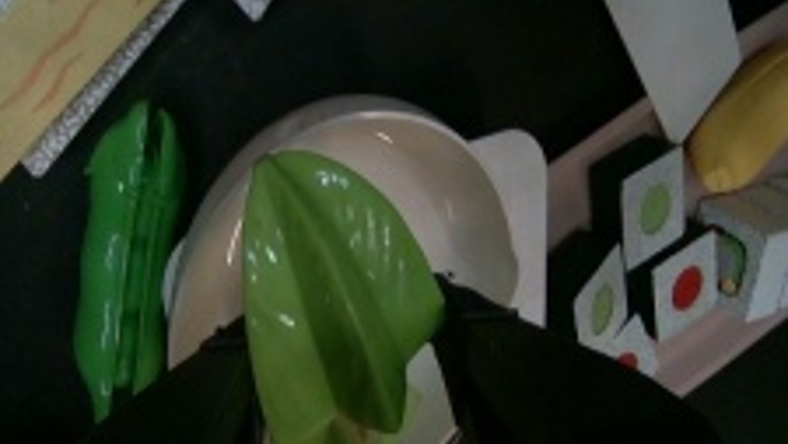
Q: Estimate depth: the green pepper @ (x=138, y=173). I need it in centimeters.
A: 18 cm from the camera.
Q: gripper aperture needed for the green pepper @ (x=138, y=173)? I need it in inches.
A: It's about 1 in across.
